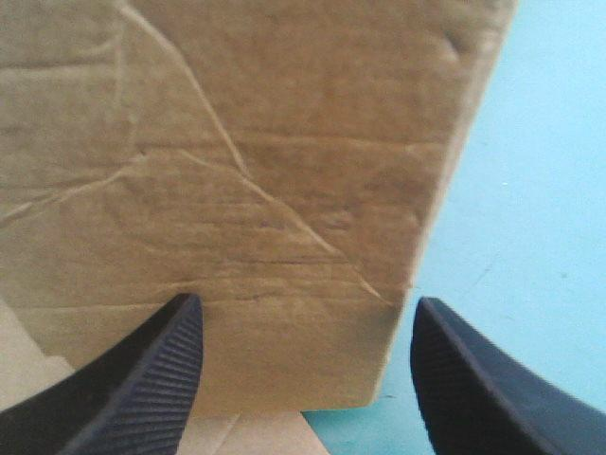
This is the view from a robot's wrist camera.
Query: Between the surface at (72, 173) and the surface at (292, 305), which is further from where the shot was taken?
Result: the surface at (292, 305)
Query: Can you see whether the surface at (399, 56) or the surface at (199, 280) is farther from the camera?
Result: the surface at (199, 280)
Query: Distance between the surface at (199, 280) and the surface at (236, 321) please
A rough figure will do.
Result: 20 millimeters
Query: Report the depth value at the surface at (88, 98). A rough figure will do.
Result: 81 millimeters
